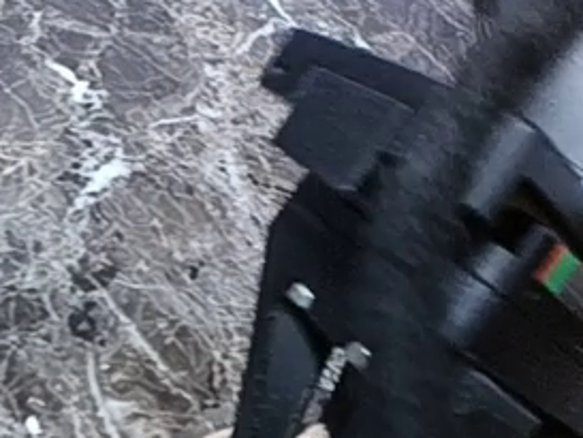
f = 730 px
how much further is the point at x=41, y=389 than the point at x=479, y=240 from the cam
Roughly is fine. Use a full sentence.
Subtracting the depth of the point at x=479, y=240 from that of the point at x=41, y=389 gives 79 millimeters.

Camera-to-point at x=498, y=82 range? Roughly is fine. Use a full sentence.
The estimated depth of the point at x=498, y=82 from the camera is 119 millimeters.

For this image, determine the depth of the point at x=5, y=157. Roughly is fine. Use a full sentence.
The point at x=5, y=157 has a depth from the camera of 221 millimeters.

